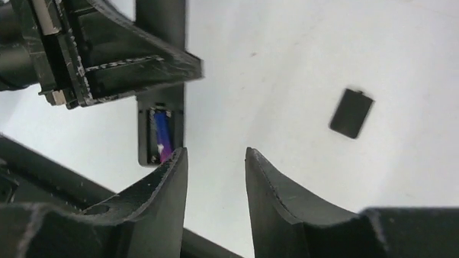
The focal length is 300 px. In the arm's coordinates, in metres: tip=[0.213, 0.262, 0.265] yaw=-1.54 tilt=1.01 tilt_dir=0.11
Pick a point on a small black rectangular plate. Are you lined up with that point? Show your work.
Small black rectangular plate: at (354, 105)
Where the gripper would land if it went straight down: (240, 155)
Gap right in the picture ~ 0.148 m
Gap up in the picture ~ 0.062 m
Picture right, in the arm's axes = (cos(yaw), sin(yaw)) = (cos(-1.54), sin(-1.54)) = (0.031, -1.000)
Picture up, in the arm's axes = (-sin(yaw), cos(yaw)) = (1.000, 0.031)
Move = gap right * picture right + gap up * picture up = 0.148 * (0.031, -1.000) + 0.062 * (1.000, 0.031) = (0.067, -0.146) m
Goal = tip + move = (0.213, 0.262) + (0.067, -0.146) = (0.280, 0.116) m
Distance to move = sqrt(0.067**2 + (-0.146)**2) = 0.161 m
Lined up (within 0.02 m)? 0.161 >= 0.02, so no
